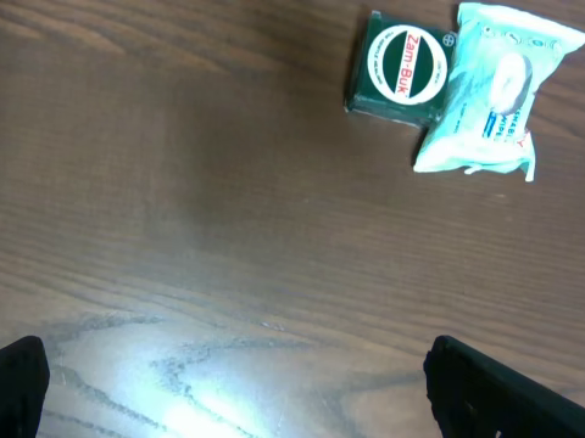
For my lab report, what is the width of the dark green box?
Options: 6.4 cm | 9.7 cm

6.4 cm

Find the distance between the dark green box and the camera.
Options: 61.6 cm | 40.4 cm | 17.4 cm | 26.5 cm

26.5 cm

